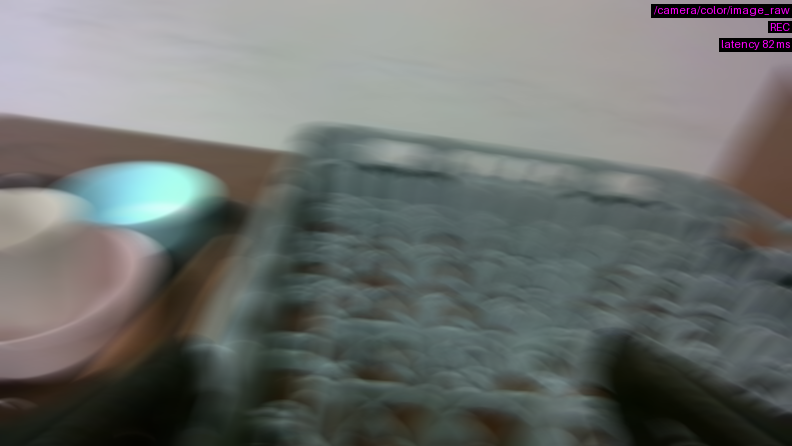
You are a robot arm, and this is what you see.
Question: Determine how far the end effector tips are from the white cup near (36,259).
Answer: about 0.238 m

